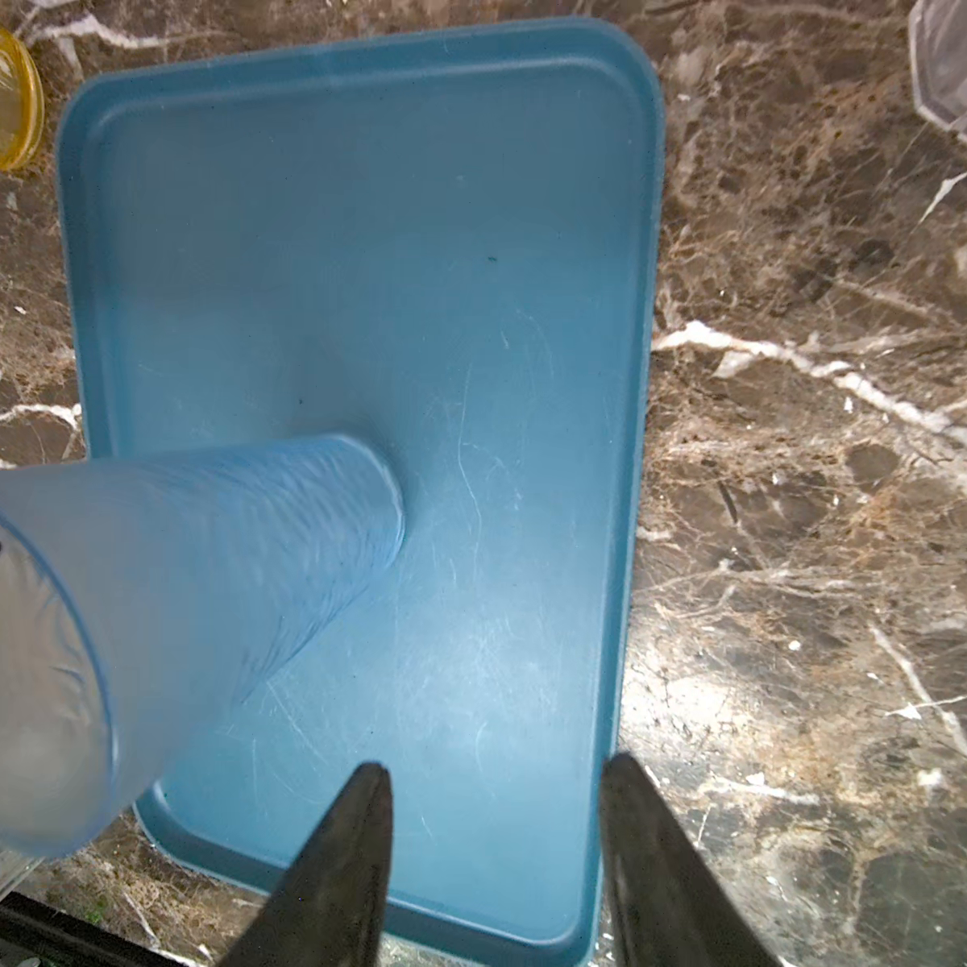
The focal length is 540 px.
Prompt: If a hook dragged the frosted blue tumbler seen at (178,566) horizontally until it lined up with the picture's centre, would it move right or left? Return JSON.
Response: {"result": "right"}

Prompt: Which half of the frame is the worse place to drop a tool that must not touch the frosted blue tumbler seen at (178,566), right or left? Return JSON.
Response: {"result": "left"}

